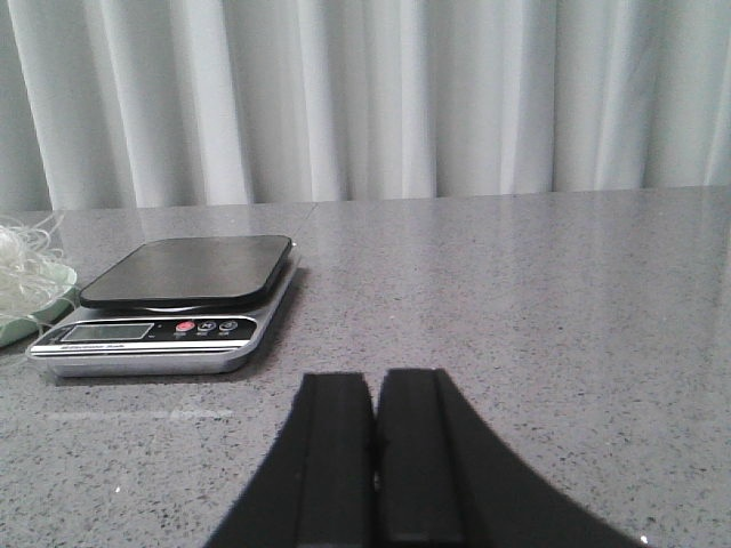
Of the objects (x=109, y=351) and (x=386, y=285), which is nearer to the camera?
(x=109, y=351)

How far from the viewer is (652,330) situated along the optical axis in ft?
1.259

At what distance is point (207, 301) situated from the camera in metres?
0.389

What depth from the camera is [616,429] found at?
0.287 meters

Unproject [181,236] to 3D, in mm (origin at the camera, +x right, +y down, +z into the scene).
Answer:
(-215, -28, 670)

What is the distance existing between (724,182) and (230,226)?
2.161ft

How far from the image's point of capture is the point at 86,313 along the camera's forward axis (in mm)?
406

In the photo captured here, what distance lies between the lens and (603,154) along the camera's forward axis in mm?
769

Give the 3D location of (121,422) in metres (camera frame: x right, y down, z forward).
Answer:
(-0.133, 0.090, 0.315)

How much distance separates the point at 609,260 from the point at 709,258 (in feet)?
0.284

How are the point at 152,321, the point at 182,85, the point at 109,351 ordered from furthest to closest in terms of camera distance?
the point at 182,85
the point at 152,321
the point at 109,351

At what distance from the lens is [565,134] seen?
778 millimetres

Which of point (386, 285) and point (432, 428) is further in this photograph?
point (386, 285)

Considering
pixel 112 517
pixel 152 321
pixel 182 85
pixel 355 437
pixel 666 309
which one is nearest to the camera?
pixel 355 437

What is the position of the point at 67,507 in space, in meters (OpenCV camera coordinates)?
(-0.132, 0.111, 0.255)

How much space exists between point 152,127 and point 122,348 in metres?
0.539

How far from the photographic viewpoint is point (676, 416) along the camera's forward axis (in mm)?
294

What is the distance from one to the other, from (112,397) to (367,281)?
0.756ft

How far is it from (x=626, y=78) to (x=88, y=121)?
0.745 metres

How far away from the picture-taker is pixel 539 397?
31.6 centimetres

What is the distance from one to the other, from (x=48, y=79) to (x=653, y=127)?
83.4cm

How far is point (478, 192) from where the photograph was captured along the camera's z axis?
80.5cm

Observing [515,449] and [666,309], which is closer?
[515,449]
